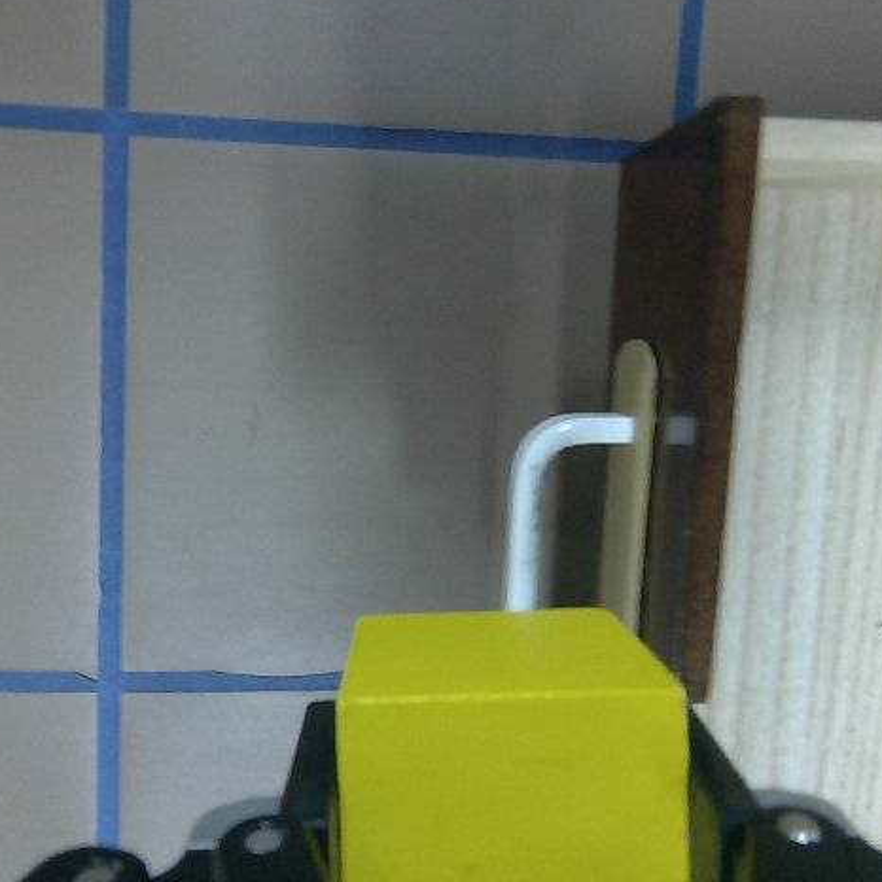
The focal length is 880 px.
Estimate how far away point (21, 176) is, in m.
0.357
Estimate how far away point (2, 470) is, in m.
0.371
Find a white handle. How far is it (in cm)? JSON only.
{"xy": [582, 428], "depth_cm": 23.7}
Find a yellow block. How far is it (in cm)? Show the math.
Position in the image: (513, 744)
Endpoints: (337, 745), (686, 745)
Span in pixels = 686 - 337 = 349 px
True span: about 5.1 cm
Depth = focal length * true span / span in pixels = 880 * 5.1 / 349 = 12.9 cm
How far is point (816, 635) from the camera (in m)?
0.287
